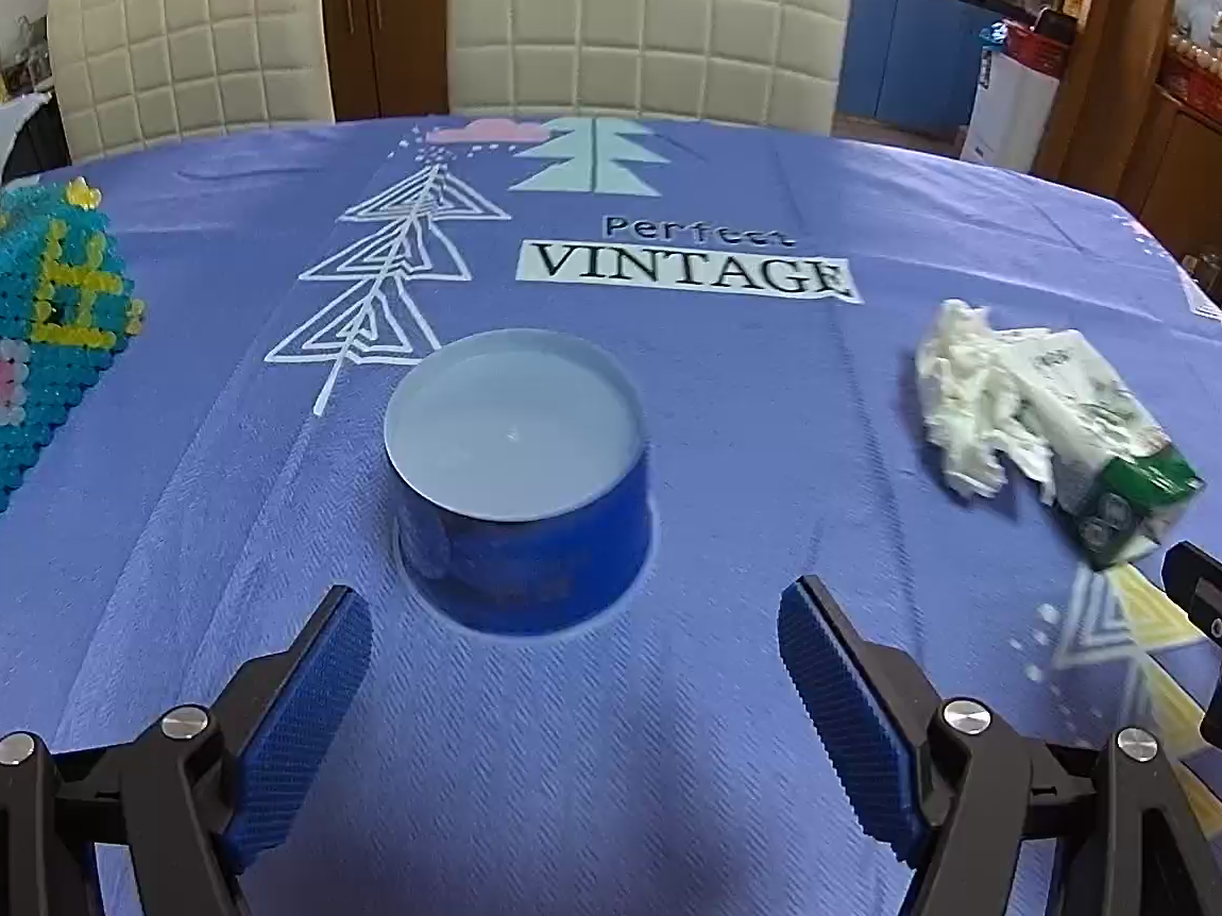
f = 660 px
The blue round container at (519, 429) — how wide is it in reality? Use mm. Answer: 62 millimetres
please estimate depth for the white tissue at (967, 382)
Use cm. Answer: 22.3 centimetres
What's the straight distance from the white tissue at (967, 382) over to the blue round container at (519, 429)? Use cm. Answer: 17.7 centimetres
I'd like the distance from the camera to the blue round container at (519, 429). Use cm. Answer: 17.2 centimetres
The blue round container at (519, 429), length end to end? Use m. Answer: 0.090 metres
